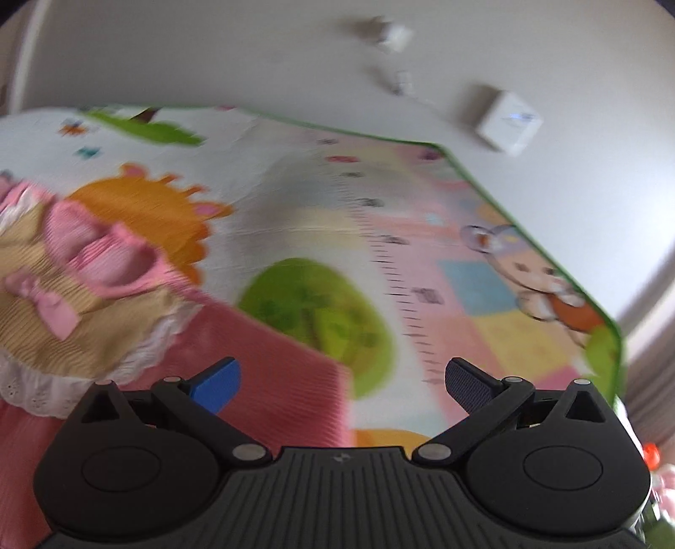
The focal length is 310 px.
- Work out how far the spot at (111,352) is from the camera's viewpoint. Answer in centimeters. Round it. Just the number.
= 16
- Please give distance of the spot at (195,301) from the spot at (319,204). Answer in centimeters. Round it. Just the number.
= 25
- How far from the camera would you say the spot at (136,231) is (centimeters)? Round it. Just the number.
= 27
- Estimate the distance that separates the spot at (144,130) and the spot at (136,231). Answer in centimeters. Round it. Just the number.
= 36
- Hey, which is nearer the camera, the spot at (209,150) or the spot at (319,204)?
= spot at (319,204)
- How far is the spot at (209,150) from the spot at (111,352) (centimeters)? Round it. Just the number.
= 47
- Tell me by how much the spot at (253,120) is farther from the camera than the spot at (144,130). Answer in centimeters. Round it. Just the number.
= 21
